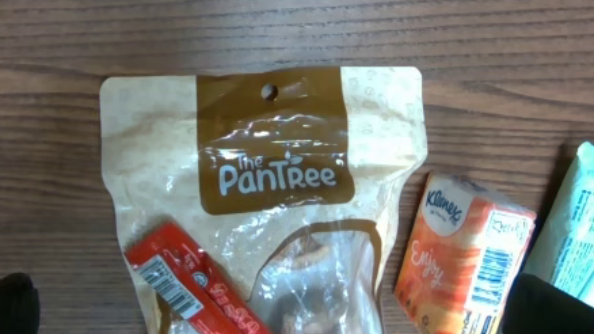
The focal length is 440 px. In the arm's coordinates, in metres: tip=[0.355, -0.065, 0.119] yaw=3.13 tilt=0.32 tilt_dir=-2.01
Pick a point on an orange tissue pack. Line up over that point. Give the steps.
Orange tissue pack: pixel (472, 226)
Spot straight below the gripper: (230, 180)
Error right in the picture ≈ 0.103 m
Error up in the picture ≈ -0.017 m
Picture right, in the arm's axes = (cos(yaw), sin(yaw)) = (cos(3.13), sin(3.13)) = (-1.000, 0.012)
Picture up, in the arm's axes = (-sin(yaw), cos(yaw)) = (-0.012, -1.000)
Move = error right * picture right + error up * picture up = 0.103 * (-1.000, 0.012) + (-0.017) * (-0.012, -1.000) = (-0.103, 0.018) m
Target = tip + move = (0.355, -0.065) + (-0.103, 0.018) = (0.252, -0.047) m
Distance to move = sqrt((-0.103)^2 + 0.018^2) = 0.105 m
Lined up already (within 0.02 m)? 0.105 >= 0.02, so no
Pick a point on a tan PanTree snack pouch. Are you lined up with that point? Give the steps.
Tan PanTree snack pouch: pixel (267, 158)
Spot straight below the gripper: (230, 180)
Error right in the picture ≈ 0.017 m
Error up in the picture ≈ 0.009 m
Picture right, in the arm's axes = (cos(yaw), sin(yaw)) = (cos(3.13), sin(3.13)) = (-1.000, 0.012)
Picture up, in the arm's axes = (-sin(yaw), cos(yaw)) = (-0.012, -1.000)
Move = error right * picture right + error up * picture up = 0.017 * (-1.000, 0.012) + 0.009 * (-0.012, -1.000) = (-0.017, -0.009) m
Target = tip + move = (0.355, -0.065) + (-0.017, -0.009) = (0.338, -0.074) m
Distance to move = sqrt((-0.017)^2 + (-0.009)^2) = 0.019 m
Lined up (within 0.02 m)? 0.019 < 0.02, so yes
